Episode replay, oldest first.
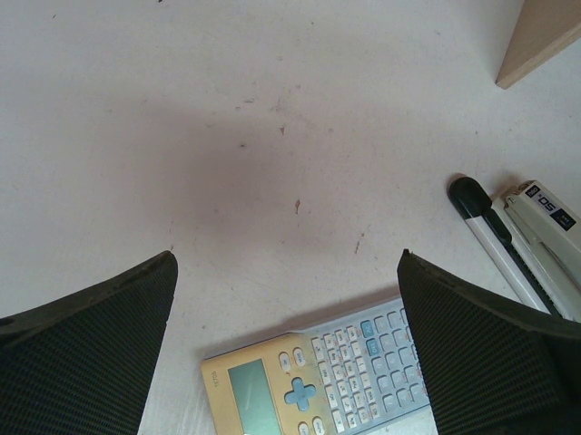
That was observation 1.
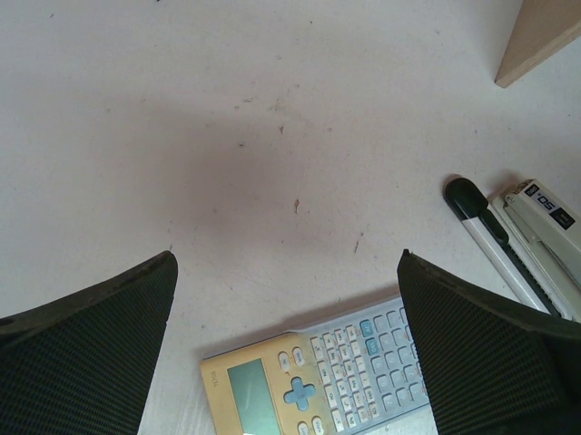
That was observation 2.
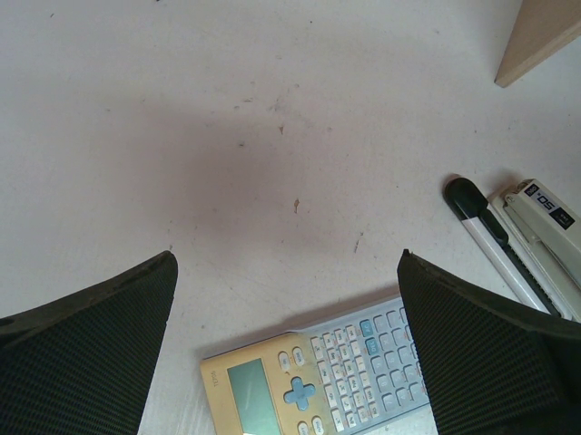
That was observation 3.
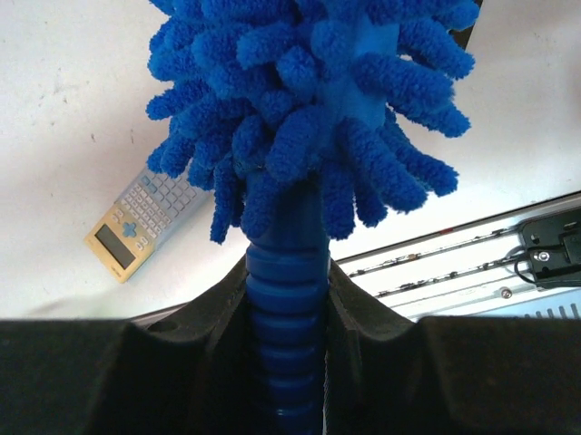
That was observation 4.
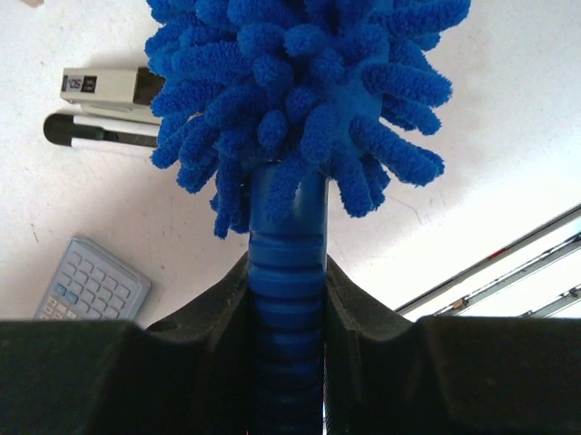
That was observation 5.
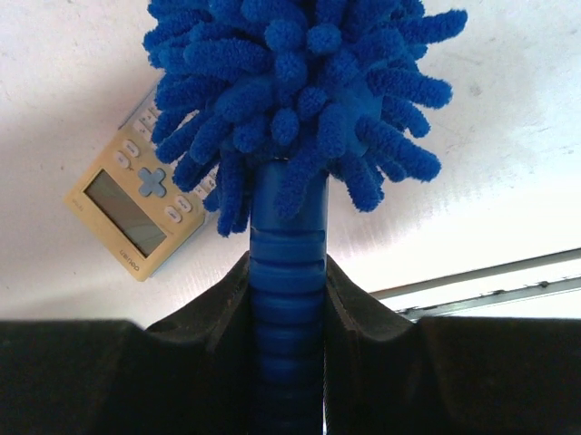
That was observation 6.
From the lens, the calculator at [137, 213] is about 22.6 cm away.
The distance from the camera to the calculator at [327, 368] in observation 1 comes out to 24.2 cm.
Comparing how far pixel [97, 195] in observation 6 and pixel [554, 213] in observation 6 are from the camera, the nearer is pixel [554, 213] in observation 6.
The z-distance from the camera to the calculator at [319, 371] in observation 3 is 24.1 cm.
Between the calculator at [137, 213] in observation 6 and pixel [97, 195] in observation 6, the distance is 3.0 cm.
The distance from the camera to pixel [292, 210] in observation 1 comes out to 27.4 cm.
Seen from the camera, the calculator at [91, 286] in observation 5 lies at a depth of 29.4 cm.
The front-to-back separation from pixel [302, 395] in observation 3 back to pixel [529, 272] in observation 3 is 5.1 cm.
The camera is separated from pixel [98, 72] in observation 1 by 26.9 cm.
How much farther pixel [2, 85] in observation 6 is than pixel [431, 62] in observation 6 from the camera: 4.6 cm.
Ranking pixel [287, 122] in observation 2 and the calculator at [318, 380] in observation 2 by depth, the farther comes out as pixel [287, 122] in observation 2.
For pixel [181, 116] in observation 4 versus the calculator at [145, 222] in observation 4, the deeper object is the calculator at [145, 222] in observation 4.
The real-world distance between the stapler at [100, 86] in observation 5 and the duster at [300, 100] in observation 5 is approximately 22.4 cm.
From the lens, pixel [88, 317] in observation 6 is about 26.5 cm away.
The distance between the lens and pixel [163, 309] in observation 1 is 13.3 cm.
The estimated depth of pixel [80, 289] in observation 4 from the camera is 46.6 cm.
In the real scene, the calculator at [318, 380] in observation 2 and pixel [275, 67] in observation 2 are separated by 24.3 cm, point to point.
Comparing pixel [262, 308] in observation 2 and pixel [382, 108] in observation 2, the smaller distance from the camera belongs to pixel [262, 308] in observation 2.
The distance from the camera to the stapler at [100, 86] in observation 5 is 25.6 cm.
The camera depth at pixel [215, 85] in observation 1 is 28.3 cm.
